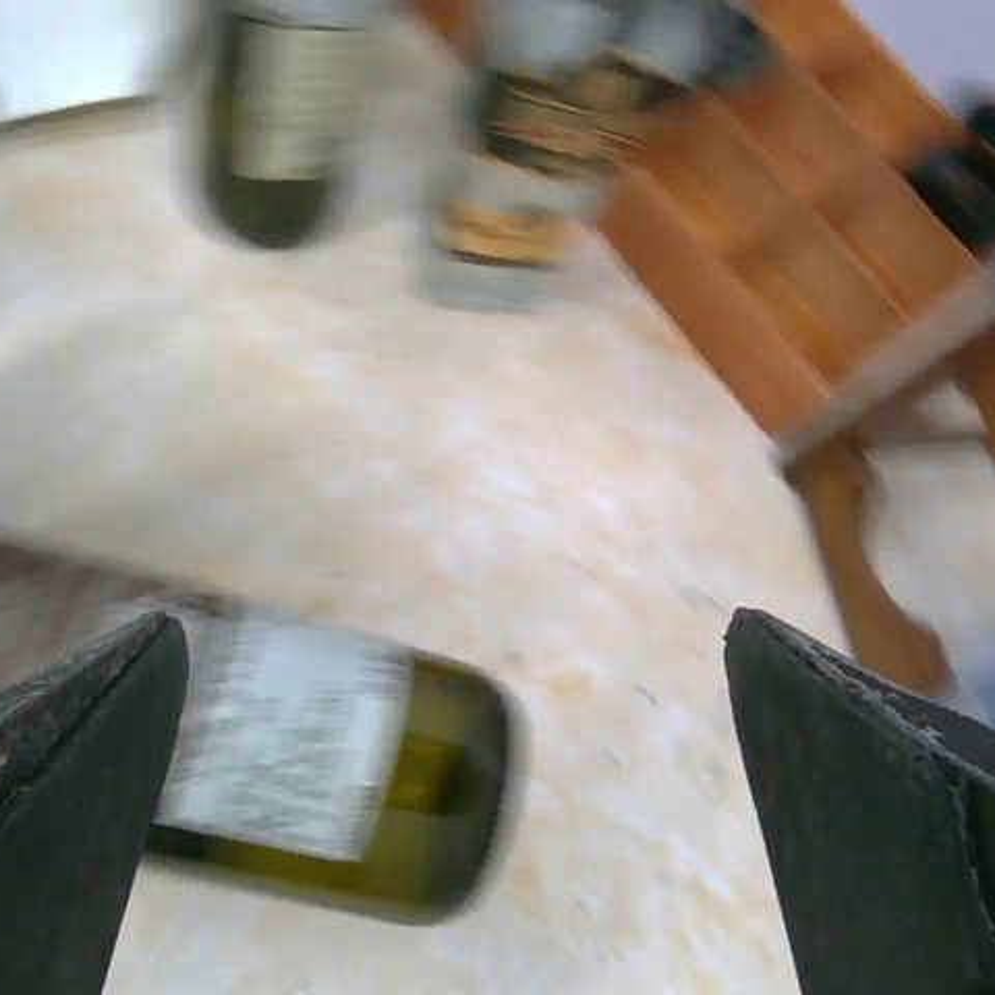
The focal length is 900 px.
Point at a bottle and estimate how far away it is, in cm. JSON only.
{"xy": [295, 42], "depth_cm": 32.4}
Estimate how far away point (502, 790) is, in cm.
22.6
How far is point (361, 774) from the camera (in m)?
0.209
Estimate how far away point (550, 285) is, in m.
0.478
